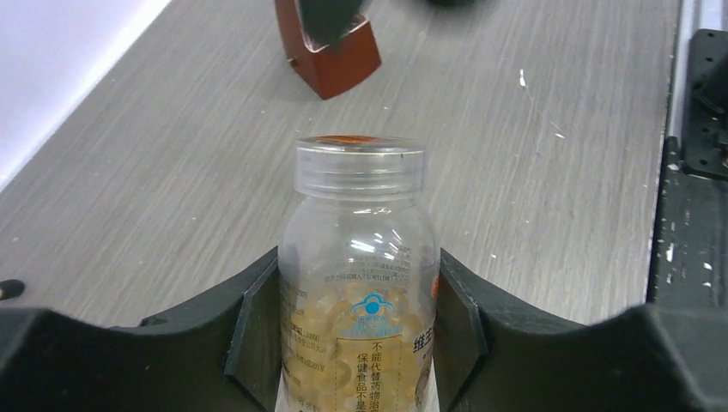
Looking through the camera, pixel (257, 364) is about 10 cm away.
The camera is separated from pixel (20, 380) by 3 cm.
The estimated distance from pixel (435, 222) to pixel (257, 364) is 29 cm.
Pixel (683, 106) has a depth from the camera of 39 cm.
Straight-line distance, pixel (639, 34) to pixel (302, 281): 54 cm.
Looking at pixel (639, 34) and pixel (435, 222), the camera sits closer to pixel (435, 222).
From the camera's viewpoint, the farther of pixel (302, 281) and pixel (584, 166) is pixel (584, 166).
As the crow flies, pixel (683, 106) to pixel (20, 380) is 53 cm.
